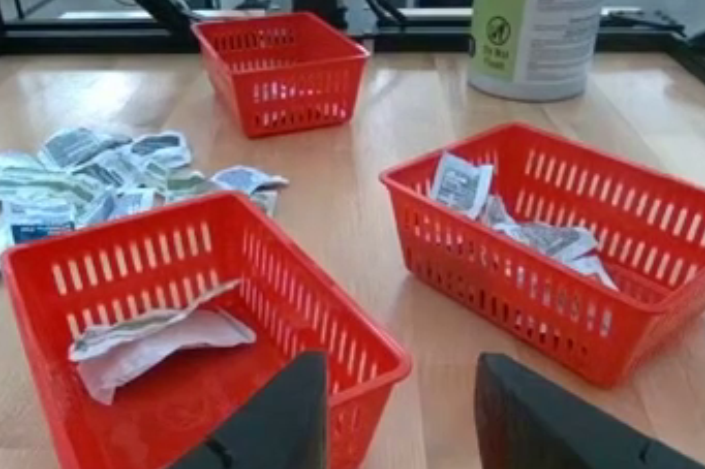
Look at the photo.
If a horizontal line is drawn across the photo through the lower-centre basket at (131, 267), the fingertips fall below it.
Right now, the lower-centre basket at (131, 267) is 22.5 cm from the gripper tips.
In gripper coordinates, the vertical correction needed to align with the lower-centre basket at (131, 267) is 4.8 cm down.
